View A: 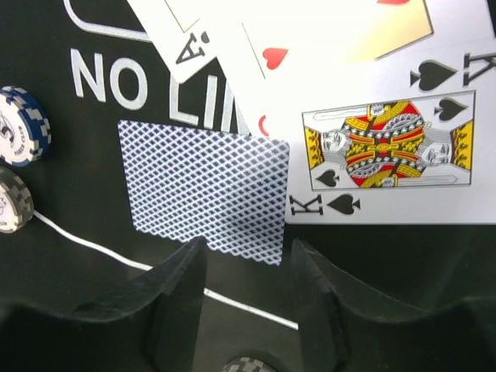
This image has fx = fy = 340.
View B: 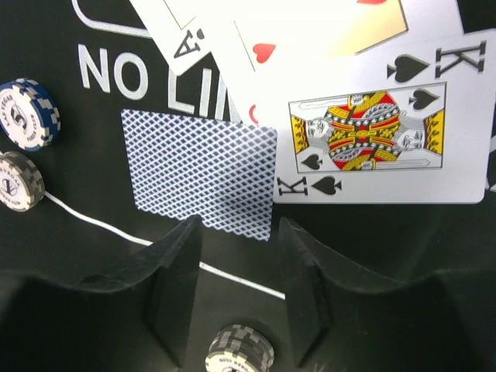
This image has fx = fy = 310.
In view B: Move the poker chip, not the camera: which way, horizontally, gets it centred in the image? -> Right
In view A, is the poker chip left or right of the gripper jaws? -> Left
